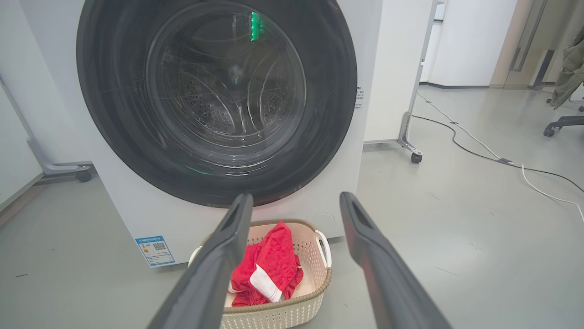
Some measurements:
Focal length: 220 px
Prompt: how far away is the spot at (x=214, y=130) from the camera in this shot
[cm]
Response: 48.3 cm

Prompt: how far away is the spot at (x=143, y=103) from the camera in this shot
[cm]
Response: 39.5 cm

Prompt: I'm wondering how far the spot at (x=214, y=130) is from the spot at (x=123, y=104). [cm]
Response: 16.6 cm

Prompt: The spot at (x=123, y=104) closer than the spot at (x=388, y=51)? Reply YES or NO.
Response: YES

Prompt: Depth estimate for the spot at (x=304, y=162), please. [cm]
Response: 47.5 cm

